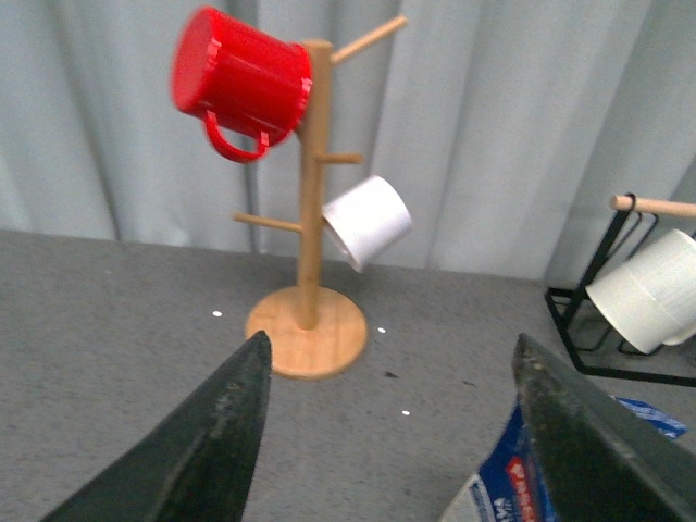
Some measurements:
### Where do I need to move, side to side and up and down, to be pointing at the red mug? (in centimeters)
left by 7.4cm and up by 3.4cm

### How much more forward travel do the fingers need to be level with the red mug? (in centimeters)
20.7cm

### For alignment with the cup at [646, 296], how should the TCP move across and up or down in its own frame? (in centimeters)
right by 26.3cm and down by 15.2cm

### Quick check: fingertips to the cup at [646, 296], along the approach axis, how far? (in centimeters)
24.7cm

